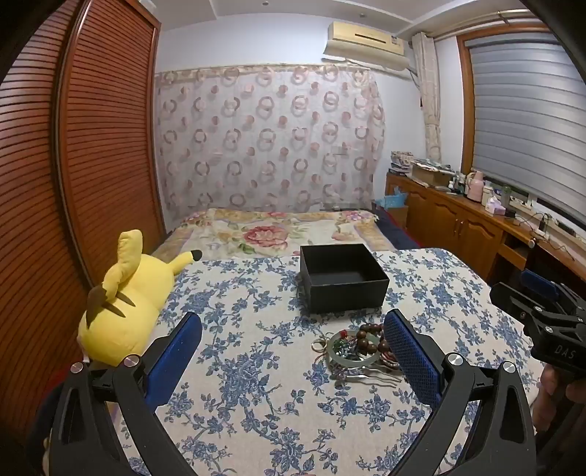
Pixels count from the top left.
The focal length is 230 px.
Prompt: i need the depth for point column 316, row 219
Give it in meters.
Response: 1.497 m

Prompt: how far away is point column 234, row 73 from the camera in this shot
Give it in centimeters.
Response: 159.8 cm

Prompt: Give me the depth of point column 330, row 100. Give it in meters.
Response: 1.831 m

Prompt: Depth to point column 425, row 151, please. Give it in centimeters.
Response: 201.1 cm

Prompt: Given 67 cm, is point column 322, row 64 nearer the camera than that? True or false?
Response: false

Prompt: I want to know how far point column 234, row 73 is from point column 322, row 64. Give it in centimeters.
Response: 85.7 cm

